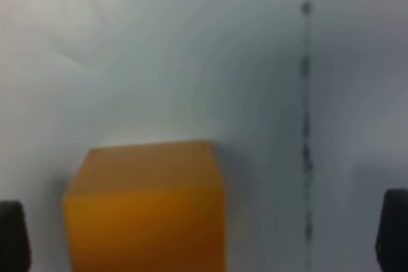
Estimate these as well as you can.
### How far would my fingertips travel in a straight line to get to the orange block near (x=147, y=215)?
Around 0.013m to the orange block near (x=147, y=215).

